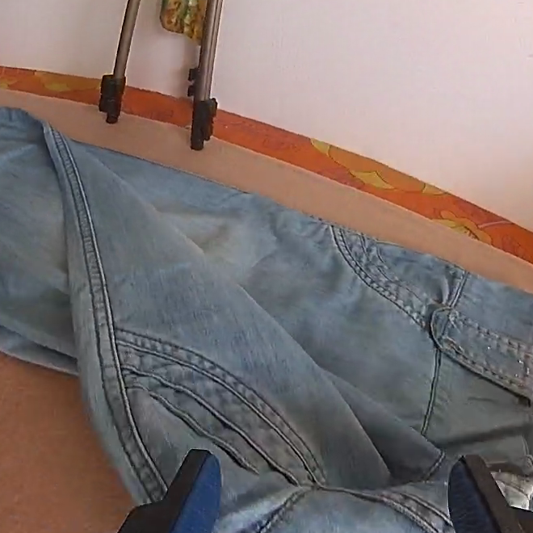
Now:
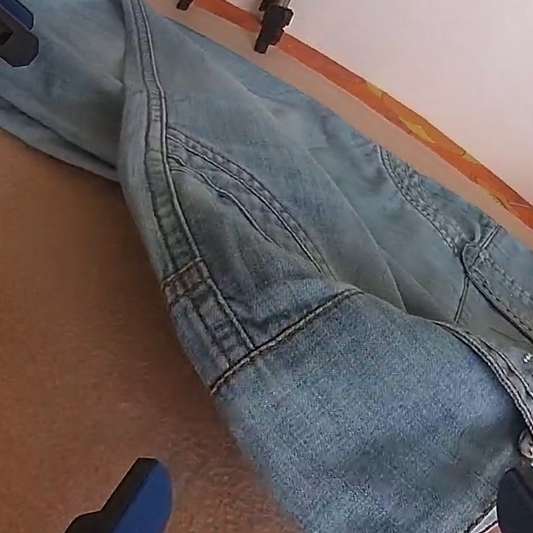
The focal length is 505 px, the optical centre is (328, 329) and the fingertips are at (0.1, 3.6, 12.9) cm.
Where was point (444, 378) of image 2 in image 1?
out of view
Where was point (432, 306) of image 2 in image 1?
[395, 423]
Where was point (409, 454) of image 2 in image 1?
out of view
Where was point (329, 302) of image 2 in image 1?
[275, 516]
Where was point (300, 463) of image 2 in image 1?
out of view
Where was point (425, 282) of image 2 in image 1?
[390, 389]
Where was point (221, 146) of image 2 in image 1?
[168, 332]
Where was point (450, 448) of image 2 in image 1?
out of view
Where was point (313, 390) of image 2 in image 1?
out of view
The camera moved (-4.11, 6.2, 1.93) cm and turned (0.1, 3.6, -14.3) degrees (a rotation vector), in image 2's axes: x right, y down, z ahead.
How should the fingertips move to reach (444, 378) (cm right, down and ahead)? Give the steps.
Same point in image 1: out of view, so can't triangulate
Depth ~ 14.0 cm
Right of the camera = (x - centre x) * depth / focal length = (444 - 328) * 14.0 / 505 = 3.2 cm
Down from the camera = (y - centre y) * depth / focal length = (378 - 329) * 14.0 / 505 = 1.4 cm
From the fingertips = (right, down, depth) - fingertips = (3.2, 1.4, 14.0) - (0.1, 3.6, 12.9) = (3.1, -2.2, 1.1) cm
Is that point where the fingertips would close? no
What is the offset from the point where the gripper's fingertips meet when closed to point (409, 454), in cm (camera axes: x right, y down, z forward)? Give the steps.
Same point in image 1: out of view, so can't triangulate
Depth ~ 13.4 cm
Right of the camera = (x - centre x) * depth / focal length = (409 - 328) * 13.4 / 505 = 2.1 cm
Down from the camera = (y - centre y) * depth / focal length = (454 - 329) * 13.4 / 505 = 3.3 cm
From the fingertips = (right, down, depth) - fingertips = (2.1, 3.3, 13.4) - (0.1, 3.6, 12.9) = (2.0, -0.3, 0.5) cm
Is that point where the fingertips would close? maybe
